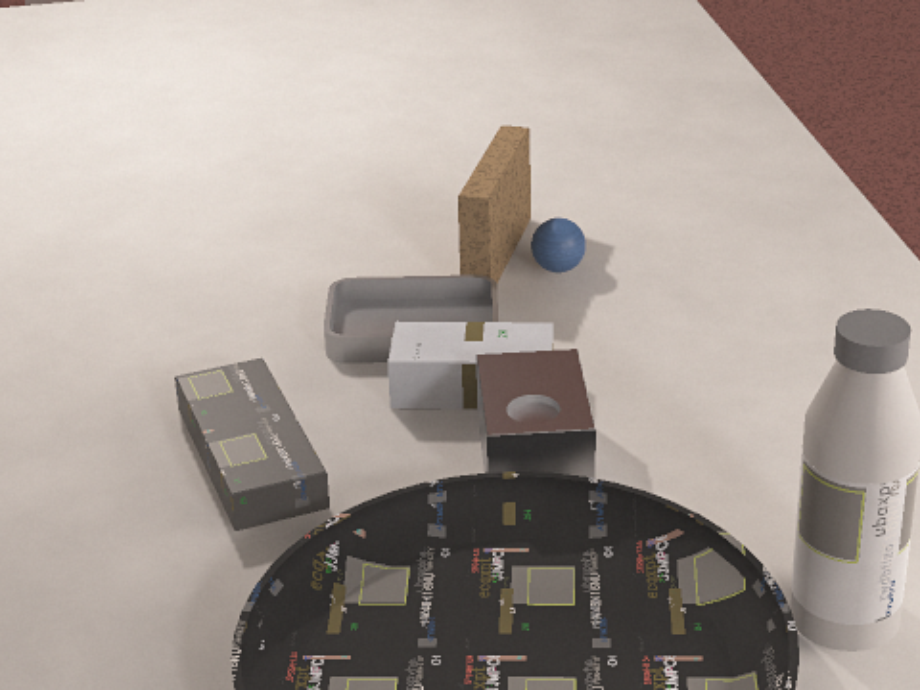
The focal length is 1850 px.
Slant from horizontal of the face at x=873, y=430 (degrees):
69
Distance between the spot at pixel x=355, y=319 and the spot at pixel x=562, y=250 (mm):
129
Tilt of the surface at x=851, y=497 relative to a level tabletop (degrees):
90
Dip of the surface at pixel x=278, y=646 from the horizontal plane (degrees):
27
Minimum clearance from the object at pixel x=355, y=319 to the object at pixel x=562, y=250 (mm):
40
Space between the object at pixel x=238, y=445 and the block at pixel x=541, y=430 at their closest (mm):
77
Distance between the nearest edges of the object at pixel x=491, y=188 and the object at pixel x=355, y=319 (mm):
5
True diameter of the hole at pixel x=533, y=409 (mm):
26
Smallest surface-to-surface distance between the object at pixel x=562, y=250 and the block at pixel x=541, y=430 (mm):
143
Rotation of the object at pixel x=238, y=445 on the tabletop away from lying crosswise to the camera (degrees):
69
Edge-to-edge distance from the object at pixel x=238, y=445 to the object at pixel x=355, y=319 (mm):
46
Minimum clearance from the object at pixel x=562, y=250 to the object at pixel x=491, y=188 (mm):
15
